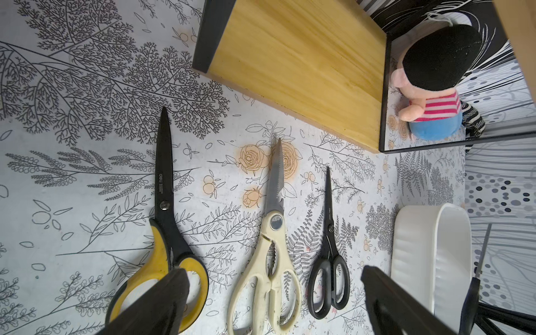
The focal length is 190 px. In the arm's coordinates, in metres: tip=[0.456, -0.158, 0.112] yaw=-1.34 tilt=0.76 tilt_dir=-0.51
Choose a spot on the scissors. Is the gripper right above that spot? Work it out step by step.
Scissors: at (172, 255)
Spot straight below the gripper: (215, 232)
Offset right in the image ≈ -0.036 m
Offset up in the image ≈ -0.010 m
Image right, in the arm's axes = (cos(yaw), sin(yaw)) = (cos(-1.34), sin(-1.34)) = (0.229, -0.973)
Image up, in the arm's axes = (-sin(yaw), cos(yaw)) = (0.973, 0.229)
Move = offset right × image right + offset up × image up = -0.036 × (0.229, -0.973) + (-0.010) × (0.973, 0.229) = (-0.018, 0.033) m
Goal = tip + move = (0.456, -0.158) + (-0.018, 0.033) = (0.438, -0.125) m
Distance to move = √((-0.018)² + 0.033²) = 0.038 m
Lined up (within 0.02 m)? 0.038 ≥ 0.02, so no
